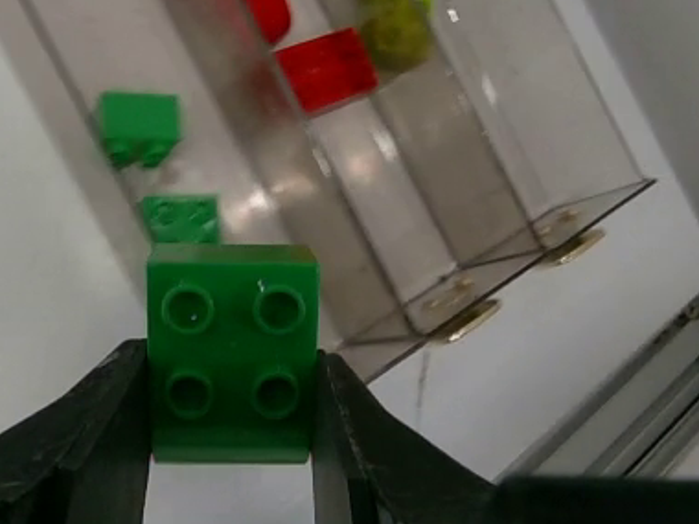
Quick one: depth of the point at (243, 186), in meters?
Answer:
About 0.335 meters.
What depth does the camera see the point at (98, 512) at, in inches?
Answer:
It's 3.7 inches away.
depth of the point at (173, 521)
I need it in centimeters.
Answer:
I'd say 29.5 centimeters.
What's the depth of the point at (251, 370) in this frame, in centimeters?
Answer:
I'd estimate 12.7 centimeters.
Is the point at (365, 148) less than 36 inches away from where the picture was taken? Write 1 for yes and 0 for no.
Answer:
1
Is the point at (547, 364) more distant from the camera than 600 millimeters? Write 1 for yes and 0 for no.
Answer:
0
